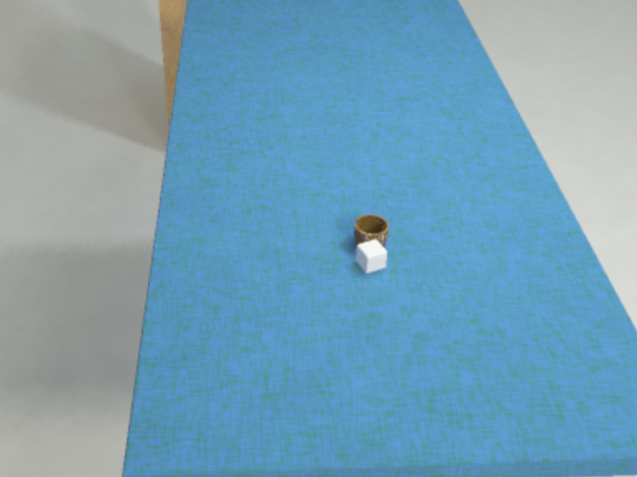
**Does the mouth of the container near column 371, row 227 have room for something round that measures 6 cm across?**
nope

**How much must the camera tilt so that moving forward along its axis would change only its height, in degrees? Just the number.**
51

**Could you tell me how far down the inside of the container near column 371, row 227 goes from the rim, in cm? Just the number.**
2

